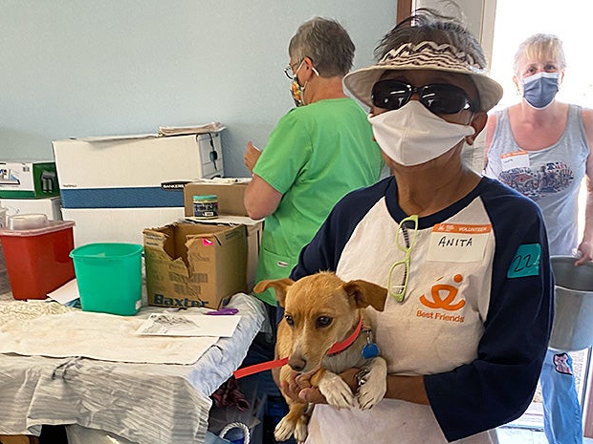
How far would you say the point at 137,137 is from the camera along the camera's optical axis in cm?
213

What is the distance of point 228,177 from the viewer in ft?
8.02

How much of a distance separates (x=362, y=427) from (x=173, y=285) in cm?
96

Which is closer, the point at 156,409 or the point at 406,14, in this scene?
the point at 156,409

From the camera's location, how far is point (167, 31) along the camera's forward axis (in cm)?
234

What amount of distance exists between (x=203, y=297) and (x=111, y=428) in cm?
48

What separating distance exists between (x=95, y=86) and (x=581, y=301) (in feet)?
7.20

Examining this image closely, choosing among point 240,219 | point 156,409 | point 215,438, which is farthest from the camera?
point 240,219

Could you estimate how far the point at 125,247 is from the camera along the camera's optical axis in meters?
1.68

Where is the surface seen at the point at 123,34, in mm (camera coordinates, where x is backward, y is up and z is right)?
(-2363, 855, -787)

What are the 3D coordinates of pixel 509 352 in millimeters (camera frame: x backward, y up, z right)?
(-767, -190, 308)

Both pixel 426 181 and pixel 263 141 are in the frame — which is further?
pixel 263 141

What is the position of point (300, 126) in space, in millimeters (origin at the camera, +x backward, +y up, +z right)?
(-1645, 301, 13)

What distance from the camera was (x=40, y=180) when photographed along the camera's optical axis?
2221 mm

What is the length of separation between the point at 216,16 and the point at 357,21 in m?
0.61

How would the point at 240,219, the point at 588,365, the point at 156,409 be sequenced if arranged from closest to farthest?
the point at 156,409
the point at 240,219
the point at 588,365

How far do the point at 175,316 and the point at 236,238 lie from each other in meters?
0.35

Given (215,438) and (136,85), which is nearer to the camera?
(215,438)

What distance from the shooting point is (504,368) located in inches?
30.0

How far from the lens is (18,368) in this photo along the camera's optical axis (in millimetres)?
1304

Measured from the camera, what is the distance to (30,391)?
131 cm

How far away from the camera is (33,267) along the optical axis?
1730 mm

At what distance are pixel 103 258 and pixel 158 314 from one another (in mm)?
235
